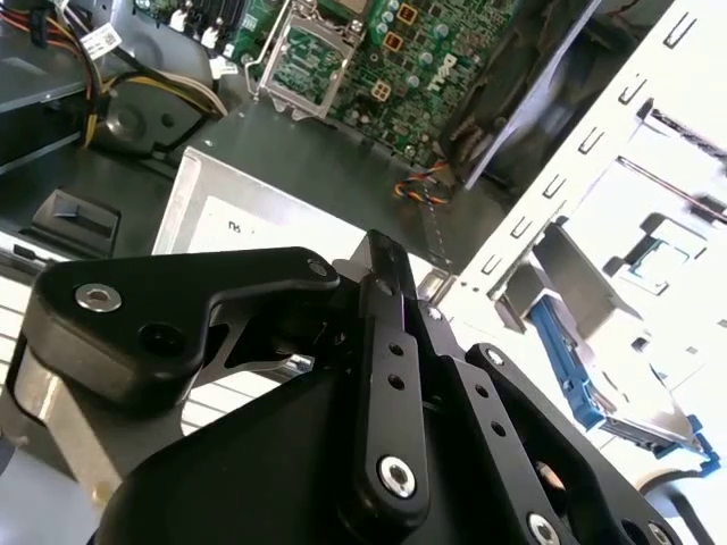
### In this image, which is closer: the spot at pixel x=98, y=338 or the spot at pixel x=437, y=254?
A: the spot at pixel x=437, y=254 B: the spot at pixel x=98, y=338
B

### How far is the spot at pixel x=548, y=514 to the spot at pixel x=98, y=338?
A: 26.5 cm B: 51.3 cm C: 7.1 cm D: 13.7 cm
C

### Roughly how far is the spot at pixel x=105, y=390 from the spot at pixel x=437, y=254 in the actual scene?
A: 19.4 cm B: 106.7 cm C: 60.4 cm D: 34.2 cm
A

### From the viewpoint of this shot, is the spot at pixel x=568, y=154 under 30 cm away?
A: No B: Yes
B

### What's the camera depth reading for the spot at pixel x=220, y=286?
A: 8.7 cm B: 4.1 cm
A

### How far apart are the spot at pixel x=500, y=472 and the spot at pixel x=568, y=154 in real space, point to point?
A: 5.4 cm B: 15.1 cm C: 3.2 cm D: 9.0 cm
B

### Estimate the camera's range to the spot at pixel x=500, y=472.
A: 29.6 cm B: 7.0 cm C: 14.4 cm D: 3.4 cm
B

### Need depth of the spot at pixel x=105, y=390 from the camera.
A: 6.5 cm B: 13.6 cm
A

